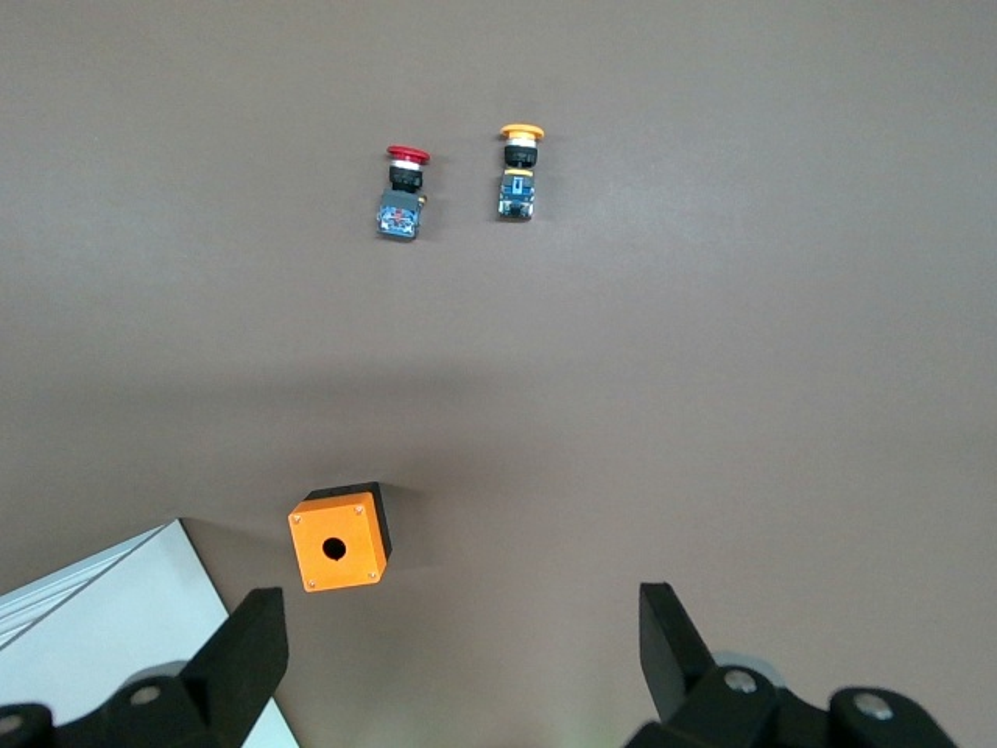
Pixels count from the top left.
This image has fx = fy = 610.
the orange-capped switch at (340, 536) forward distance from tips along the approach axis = 373 mm
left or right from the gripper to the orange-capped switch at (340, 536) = left
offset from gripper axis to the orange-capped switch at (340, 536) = 133 mm to the left, 130 mm down
